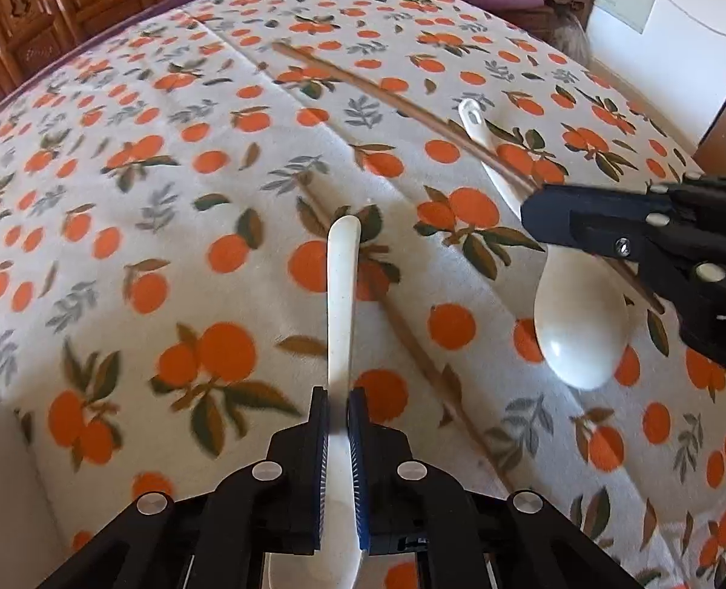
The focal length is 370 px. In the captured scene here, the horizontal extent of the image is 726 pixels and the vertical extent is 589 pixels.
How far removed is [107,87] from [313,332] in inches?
13.17

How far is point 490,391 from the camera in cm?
13.9

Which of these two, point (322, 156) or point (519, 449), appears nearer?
point (519, 449)

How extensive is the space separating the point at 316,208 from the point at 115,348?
0.12m

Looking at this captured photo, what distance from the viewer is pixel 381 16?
12.10 inches

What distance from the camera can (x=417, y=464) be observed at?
8.0cm

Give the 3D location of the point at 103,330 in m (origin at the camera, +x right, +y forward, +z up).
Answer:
(-0.124, 0.146, -0.016)

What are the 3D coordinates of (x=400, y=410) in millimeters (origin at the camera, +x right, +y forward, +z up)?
(14, 135, -43)

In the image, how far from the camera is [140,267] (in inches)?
6.38

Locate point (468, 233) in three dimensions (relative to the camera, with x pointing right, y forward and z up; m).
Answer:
(0.051, 0.174, 0.030)

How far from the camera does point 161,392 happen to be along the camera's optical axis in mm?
134

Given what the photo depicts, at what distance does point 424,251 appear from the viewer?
16.8 centimetres

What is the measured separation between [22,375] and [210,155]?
0.17 meters

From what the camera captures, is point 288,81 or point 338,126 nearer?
point 338,126

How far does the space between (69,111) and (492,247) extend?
0.39 meters

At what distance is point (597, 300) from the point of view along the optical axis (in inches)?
5.30

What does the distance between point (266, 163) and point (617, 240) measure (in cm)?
17.5

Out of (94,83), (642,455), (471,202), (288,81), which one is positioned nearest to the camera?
(642,455)

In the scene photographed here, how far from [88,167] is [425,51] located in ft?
0.92

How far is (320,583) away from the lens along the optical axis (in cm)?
10.3

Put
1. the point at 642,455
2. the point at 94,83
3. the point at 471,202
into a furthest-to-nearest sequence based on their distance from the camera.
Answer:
1. the point at 94,83
2. the point at 471,202
3. the point at 642,455

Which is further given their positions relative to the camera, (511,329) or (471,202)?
(471,202)

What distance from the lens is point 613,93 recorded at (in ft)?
0.87
